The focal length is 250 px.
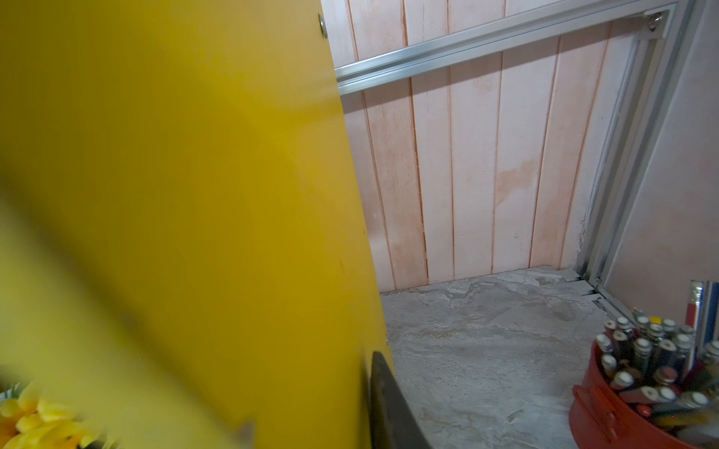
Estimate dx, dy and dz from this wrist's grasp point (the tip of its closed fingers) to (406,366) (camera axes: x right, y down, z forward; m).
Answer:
(0.094, 0.157, 0.289)

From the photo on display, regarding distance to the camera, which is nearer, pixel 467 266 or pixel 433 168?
pixel 433 168

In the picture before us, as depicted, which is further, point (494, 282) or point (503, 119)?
point (494, 282)

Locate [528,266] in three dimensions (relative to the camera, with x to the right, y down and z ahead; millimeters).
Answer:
(353, 82, 483)

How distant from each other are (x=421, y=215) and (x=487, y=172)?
121 mm

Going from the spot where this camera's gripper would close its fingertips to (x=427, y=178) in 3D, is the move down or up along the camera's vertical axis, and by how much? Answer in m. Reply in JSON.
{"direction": "up", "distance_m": 0.117}

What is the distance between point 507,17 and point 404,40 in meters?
0.12

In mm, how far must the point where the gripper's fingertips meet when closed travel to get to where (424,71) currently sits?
338

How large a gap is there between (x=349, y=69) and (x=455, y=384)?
0.43 meters

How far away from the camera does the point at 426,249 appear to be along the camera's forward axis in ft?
1.56

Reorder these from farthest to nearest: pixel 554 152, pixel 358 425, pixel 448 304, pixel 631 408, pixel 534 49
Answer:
1. pixel 448 304
2. pixel 554 152
3. pixel 534 49
4. pixel 631 408
5. pixel 358 425

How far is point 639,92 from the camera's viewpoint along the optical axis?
338 mm

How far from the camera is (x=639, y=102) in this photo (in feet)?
1.11

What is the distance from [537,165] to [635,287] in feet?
0.82

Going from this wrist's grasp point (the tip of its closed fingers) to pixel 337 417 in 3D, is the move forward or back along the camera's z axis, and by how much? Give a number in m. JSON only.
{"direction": "back", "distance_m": 0.034}

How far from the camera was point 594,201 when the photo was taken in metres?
0.42

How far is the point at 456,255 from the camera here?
478 millimetres

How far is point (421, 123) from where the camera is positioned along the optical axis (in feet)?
1.22

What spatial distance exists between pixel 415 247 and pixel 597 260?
0.32 meters

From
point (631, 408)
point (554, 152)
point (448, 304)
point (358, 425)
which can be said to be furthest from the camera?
point (448, 304)

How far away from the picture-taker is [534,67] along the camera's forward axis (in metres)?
0.33

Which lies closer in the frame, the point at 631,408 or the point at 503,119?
the point at 631,408

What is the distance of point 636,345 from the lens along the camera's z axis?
0.19m

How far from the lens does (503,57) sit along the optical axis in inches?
12.91

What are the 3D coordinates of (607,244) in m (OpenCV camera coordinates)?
(0.446, 0.037, 0.426)

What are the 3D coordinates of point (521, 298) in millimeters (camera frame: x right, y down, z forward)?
(301, 122, 428)

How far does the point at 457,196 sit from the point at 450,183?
2.7cm
